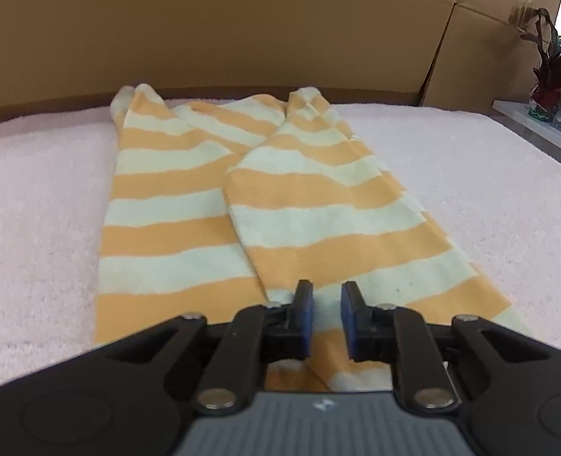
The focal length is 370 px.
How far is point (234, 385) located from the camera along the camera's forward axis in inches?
2.66

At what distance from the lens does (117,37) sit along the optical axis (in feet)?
0.98

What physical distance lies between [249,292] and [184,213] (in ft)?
0.23

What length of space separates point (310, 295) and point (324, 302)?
0.100 feet

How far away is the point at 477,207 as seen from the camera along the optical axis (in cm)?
25.9

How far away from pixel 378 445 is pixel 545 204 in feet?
1.07

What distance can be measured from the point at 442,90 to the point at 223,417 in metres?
0.53

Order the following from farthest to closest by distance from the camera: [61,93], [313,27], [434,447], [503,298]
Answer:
1. [313,27]
2. [61,93]
3. [503,298]
4. [434,447]

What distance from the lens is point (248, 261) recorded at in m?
0.18

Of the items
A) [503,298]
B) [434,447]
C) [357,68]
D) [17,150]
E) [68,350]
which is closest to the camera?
[434,447]

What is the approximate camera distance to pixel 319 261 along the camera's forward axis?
0.18 m

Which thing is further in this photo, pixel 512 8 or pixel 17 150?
pixel 512 8

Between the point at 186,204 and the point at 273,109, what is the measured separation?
0.16 meters

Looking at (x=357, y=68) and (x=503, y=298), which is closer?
(x=503, y=298)

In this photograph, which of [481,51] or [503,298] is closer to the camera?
[503,298]

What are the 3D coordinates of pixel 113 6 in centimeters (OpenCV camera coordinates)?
(-16.3, -19.9, 27.4)

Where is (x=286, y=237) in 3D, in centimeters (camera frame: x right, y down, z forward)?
(0.3, 0.5, 19.0)

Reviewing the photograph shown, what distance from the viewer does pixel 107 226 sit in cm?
19.1

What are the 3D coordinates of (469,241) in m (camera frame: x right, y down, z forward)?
(0.125, 0.010, 0.225)

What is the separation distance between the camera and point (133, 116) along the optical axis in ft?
0.90

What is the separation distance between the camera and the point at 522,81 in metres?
0.53

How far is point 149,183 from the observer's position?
0.738 ft

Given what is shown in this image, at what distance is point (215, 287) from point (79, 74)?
0.29 m
